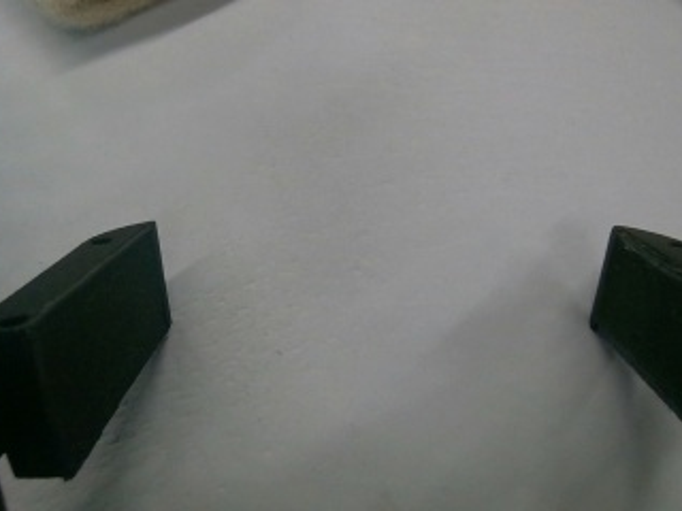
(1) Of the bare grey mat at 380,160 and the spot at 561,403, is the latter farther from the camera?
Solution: no
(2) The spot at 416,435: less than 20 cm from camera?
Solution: yes
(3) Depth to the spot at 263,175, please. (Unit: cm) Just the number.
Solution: 11.4
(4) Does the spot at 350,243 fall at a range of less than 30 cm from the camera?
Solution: yes
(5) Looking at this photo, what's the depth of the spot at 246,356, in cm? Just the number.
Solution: 9.6
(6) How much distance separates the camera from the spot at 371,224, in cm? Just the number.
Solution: 10.9
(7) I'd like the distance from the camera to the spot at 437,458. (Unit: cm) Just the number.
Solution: 8.8
